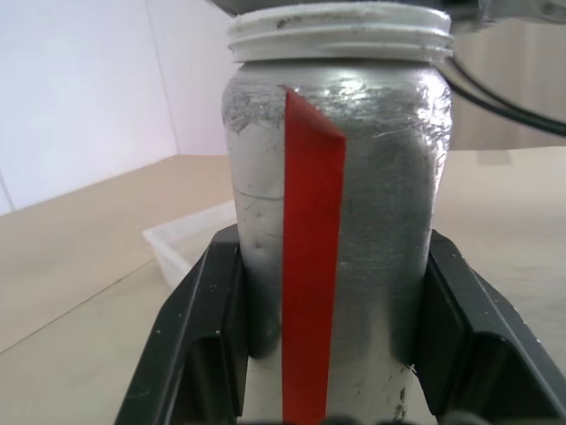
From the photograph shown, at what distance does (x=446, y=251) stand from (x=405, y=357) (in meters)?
0.025

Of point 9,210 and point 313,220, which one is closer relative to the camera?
point 313,220

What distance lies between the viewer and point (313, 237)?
0.204ft

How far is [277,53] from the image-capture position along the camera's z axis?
0.198 ft

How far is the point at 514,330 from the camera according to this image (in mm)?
59

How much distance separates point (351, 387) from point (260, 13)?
7.4 cm

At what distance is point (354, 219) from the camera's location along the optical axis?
0.199ft

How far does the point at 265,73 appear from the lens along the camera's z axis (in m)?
0.062

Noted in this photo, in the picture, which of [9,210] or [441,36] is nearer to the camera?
[441,36]

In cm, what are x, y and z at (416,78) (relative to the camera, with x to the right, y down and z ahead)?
(2.2, -2.3, 5.9)

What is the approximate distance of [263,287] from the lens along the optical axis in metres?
0.071

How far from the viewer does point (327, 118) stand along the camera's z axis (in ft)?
0.188

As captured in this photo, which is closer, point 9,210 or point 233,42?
point 233,42

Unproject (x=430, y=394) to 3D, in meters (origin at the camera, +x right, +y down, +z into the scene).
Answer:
(0.030, 0.037, 0.071)

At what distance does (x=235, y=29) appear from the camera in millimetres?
63

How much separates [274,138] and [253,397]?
0.062 meters
